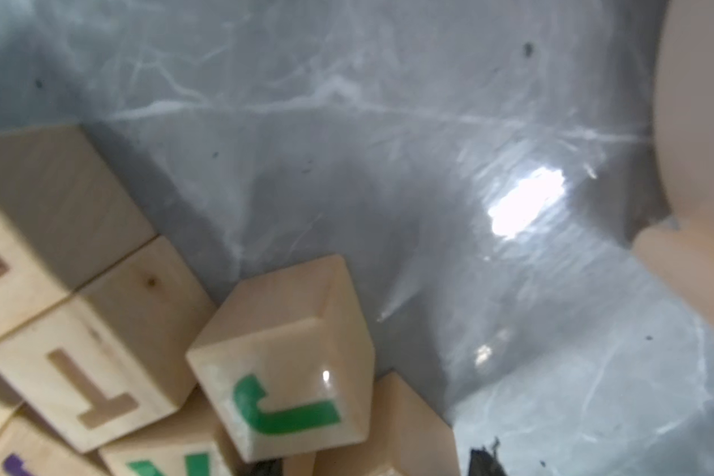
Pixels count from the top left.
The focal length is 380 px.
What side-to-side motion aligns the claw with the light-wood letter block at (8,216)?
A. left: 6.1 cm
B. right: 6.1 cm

A

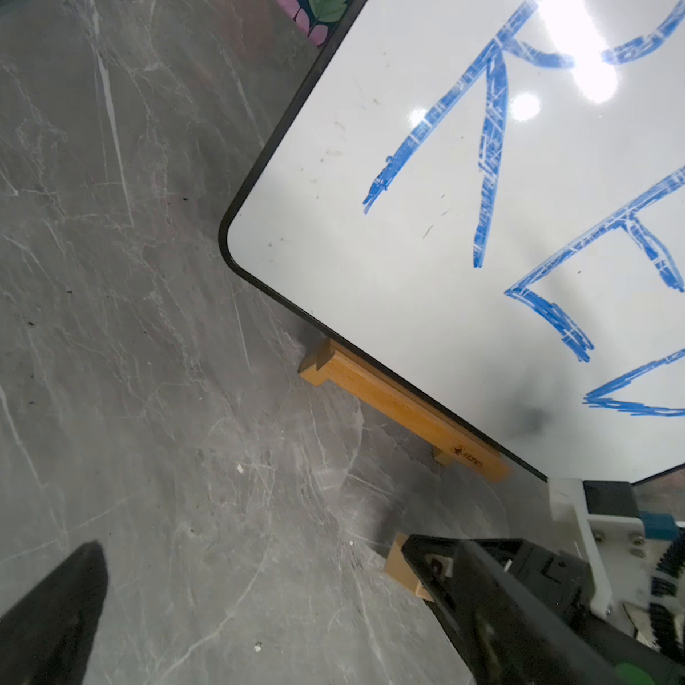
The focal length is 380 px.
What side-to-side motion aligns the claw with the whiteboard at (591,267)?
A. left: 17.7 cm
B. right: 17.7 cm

B

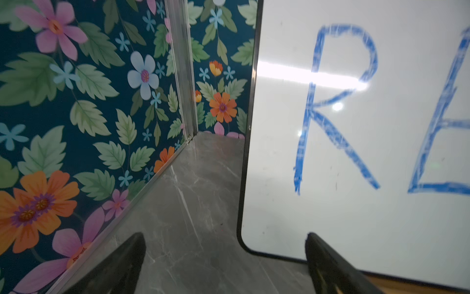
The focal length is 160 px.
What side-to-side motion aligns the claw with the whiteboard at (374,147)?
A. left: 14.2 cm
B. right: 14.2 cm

B

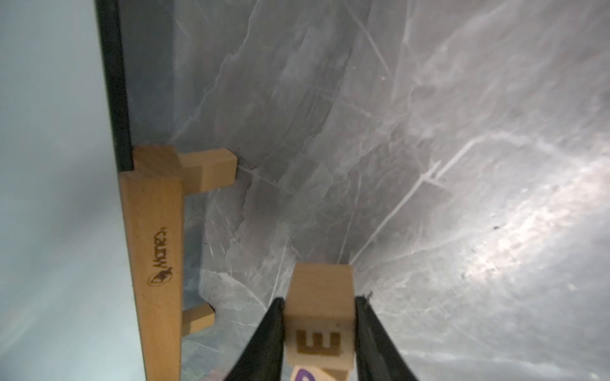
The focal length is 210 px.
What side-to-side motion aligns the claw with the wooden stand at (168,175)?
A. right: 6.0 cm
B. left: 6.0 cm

B

